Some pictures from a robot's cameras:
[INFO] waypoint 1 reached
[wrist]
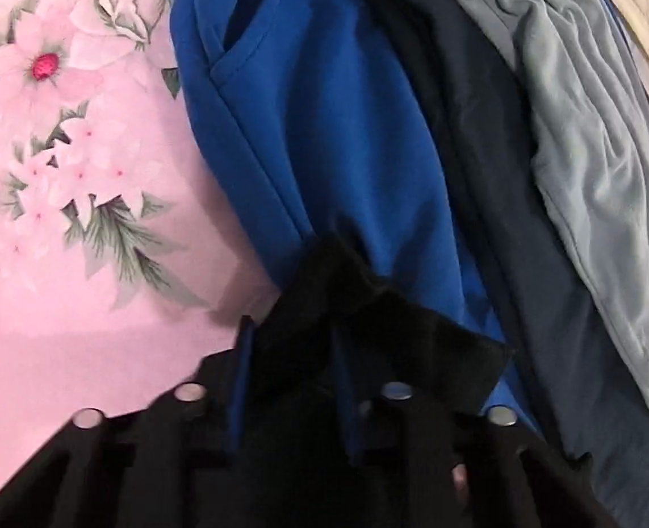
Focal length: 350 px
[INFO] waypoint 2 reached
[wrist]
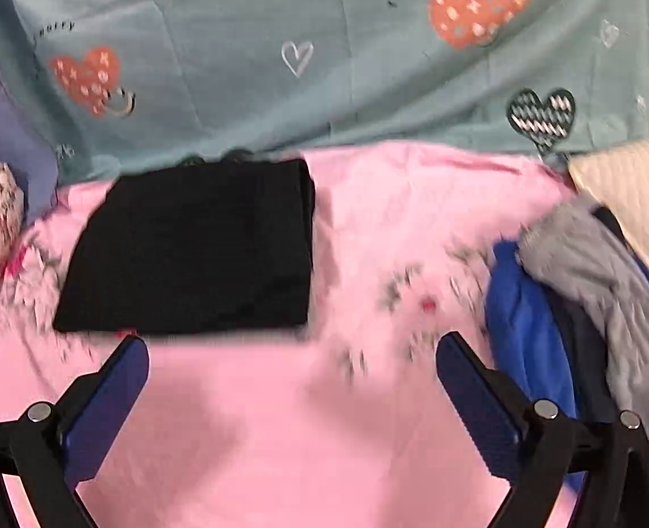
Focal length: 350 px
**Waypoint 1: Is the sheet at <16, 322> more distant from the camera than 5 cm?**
Yes

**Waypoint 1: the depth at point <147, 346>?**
10.7 cm

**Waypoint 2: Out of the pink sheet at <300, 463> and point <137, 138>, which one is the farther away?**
Point <137, 138>

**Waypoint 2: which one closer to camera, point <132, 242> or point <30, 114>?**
Point <132, 242>

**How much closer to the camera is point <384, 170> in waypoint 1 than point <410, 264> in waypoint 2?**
28.5 cm

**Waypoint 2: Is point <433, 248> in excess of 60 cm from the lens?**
No

